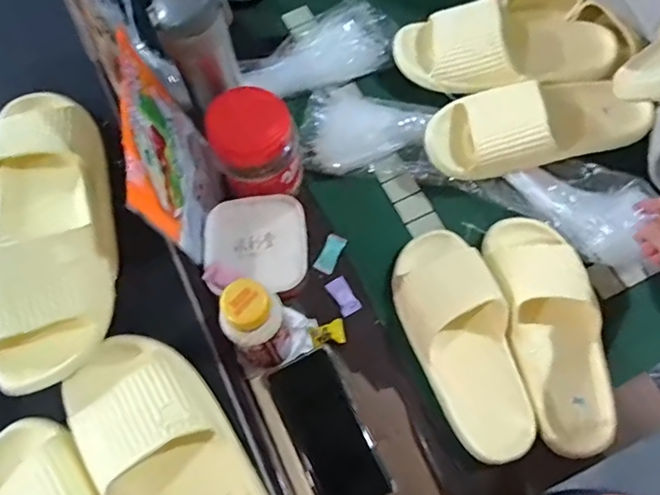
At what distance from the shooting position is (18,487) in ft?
1.375

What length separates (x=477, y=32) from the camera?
0.649m

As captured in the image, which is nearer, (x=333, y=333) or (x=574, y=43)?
(x=333, y=333)

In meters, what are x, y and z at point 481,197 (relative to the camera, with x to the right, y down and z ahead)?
(0.181, -0.059, 0.629)

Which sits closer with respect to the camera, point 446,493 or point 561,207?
point 446,493

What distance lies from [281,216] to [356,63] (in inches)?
9.99

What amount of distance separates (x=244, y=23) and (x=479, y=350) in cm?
53.4

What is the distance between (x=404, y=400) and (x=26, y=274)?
0.383 meters

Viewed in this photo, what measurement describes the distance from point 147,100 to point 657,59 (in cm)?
58.2

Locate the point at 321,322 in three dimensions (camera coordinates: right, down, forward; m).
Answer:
(-0.010, 0.085, 0.601)

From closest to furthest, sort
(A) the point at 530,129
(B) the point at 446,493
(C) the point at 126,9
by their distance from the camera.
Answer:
(B) the point at 446,493
(A) the point at 530,129
(C) the point at 126,9

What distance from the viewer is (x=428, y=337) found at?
0.564m

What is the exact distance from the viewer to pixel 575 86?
25.00 inches

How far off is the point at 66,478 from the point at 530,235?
1.677 feet

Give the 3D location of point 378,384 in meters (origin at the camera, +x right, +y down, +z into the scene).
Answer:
(0.052, 0.149, 0.575)

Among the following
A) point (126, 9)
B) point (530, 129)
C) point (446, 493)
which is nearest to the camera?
point (446, 493)

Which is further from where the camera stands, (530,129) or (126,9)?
(126,9)

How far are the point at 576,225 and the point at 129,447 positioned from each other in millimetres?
512

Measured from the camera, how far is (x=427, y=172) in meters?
0.644

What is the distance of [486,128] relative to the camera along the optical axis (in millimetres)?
604

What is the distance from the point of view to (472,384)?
545mm

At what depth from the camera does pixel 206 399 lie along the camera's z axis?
45.7 cm

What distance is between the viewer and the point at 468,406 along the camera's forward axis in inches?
21.18
